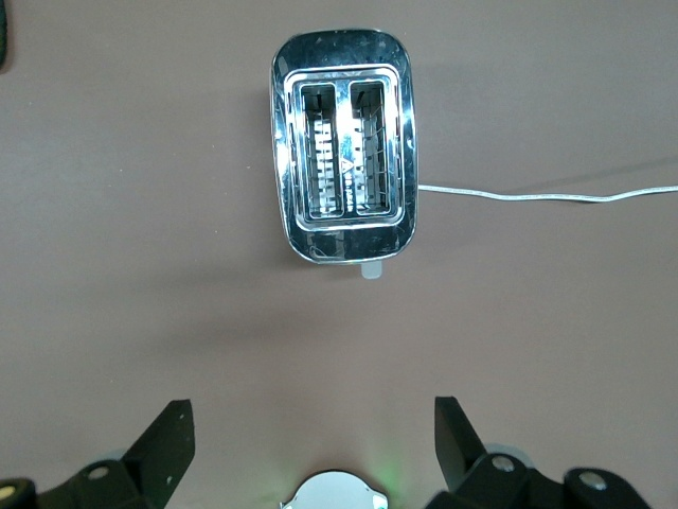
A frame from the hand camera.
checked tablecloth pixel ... Not visible
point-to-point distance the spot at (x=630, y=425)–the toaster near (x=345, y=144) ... 71 cm
